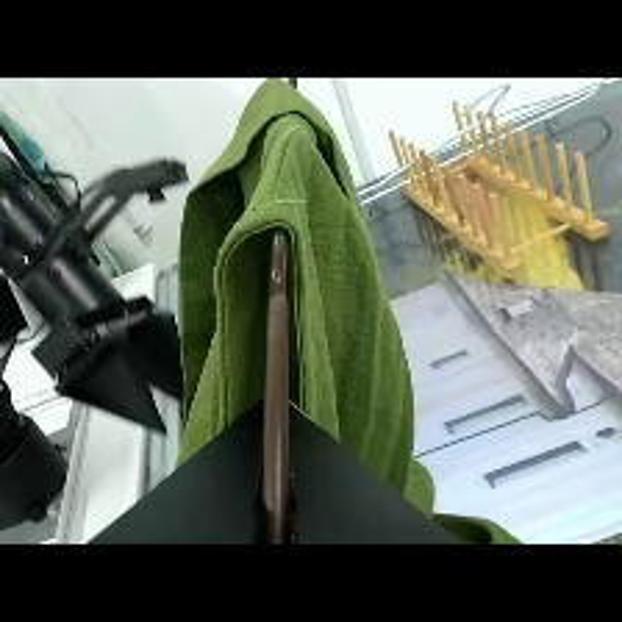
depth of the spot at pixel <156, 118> About 110 centimeters from the camera.
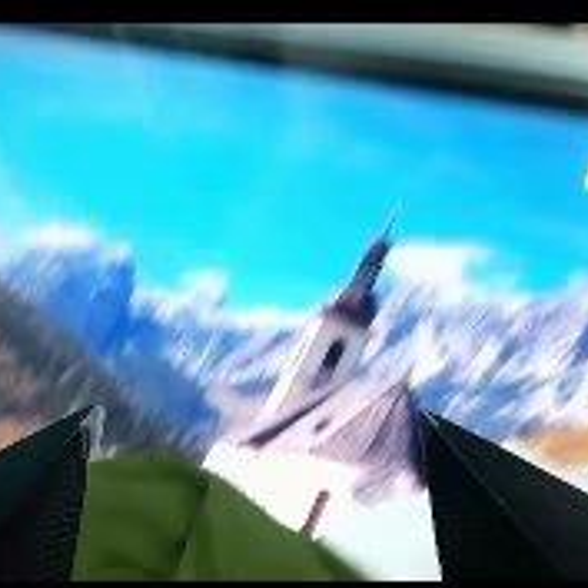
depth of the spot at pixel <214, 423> About 67 centimeters from the camera.
